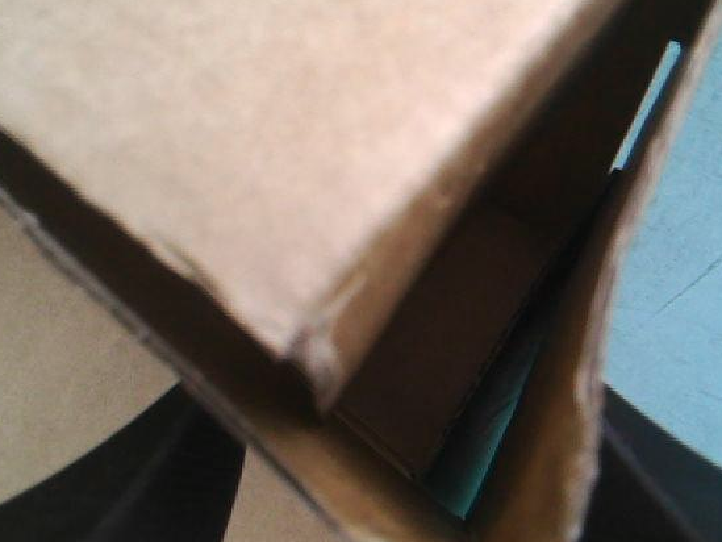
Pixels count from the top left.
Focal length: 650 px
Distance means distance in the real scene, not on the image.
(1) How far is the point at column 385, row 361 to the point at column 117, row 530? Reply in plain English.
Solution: Straight-line distance, the point at column 385, row 361 to the point at column 117, row 530: 17.1cm.
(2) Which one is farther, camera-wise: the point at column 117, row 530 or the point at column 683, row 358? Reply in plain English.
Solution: In this photo, of the point at column 117, row 530 and the point at column 683, row 358, the more distant one is the point at column 683, row 358.
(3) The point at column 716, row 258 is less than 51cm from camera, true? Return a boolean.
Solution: True
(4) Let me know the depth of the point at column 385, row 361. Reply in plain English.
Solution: The camera is separated from the point at column 385, row 361 by 23.7cm.
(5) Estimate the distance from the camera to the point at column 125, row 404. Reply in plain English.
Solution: The point at column 125, row 404 lies at roughly 24.6cm from the camera.
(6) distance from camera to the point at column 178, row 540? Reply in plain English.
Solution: From the viewpoint of this photo, the point at column 178, row 540 is 9.1cm away.
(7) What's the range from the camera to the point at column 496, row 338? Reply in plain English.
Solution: The distance between the camera and the point at column 496, row 338 comes out to 23.5cm.
